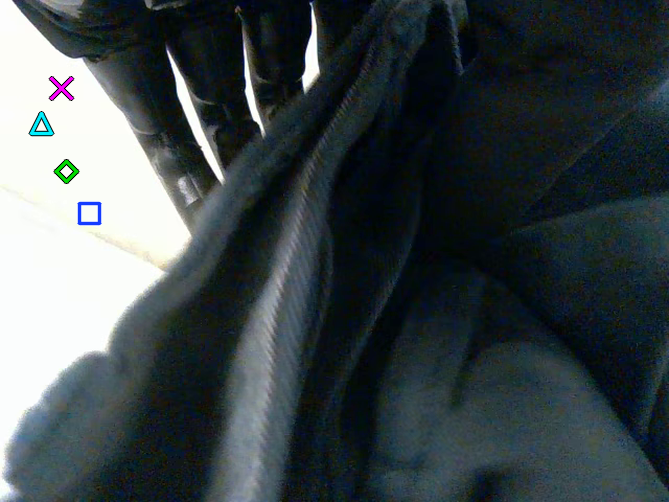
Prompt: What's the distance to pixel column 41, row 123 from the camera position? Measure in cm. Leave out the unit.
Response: 44.0

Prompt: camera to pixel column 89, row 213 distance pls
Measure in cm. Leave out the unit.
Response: 47.5

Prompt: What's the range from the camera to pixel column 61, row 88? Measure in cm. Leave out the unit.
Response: 43.6

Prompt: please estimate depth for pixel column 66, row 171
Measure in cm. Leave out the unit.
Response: 45.8

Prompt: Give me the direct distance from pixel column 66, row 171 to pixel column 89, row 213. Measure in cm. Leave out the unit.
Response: 5.2

